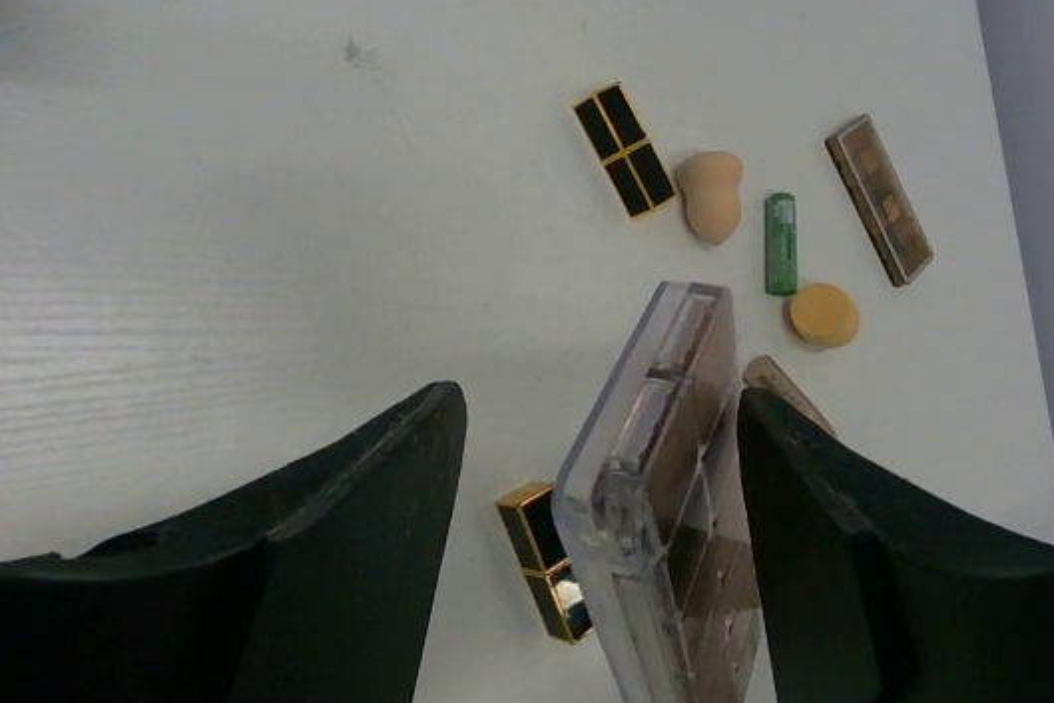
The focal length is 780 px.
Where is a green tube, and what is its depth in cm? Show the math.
Pixel: (782, 243)
Endpoints: (781, 192), (781, 295)
Size in the image = 295 - 192 = 103 px
Real size: about 6.9 cm
Depth = focal length * real size / size in the image = 780 * 6.9 / 103 = 52.3 cm
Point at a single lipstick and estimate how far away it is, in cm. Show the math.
Pixel: (542, 558)
Endpoints: (521, 487), (564, 640)
Size in the image = sqrt((564 - 521)^2 + (640 - 487)^2) = 159 px
Real size: about 7.5 cm
Depth = focal length * real size / size in the image = 780 * 7.5 / 159 = 36.8 cm
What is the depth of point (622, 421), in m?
0.111
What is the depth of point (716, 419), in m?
0.128
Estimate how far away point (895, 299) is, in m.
0.597
